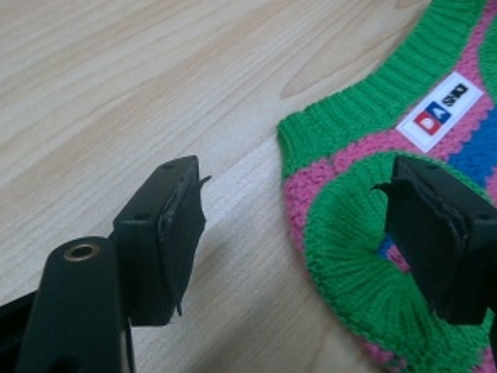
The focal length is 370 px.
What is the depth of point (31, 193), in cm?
12.1
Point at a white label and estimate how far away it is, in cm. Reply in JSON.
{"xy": [443, 107], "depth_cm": 13.8}
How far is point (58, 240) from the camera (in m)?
0.115
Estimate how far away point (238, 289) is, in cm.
11.2
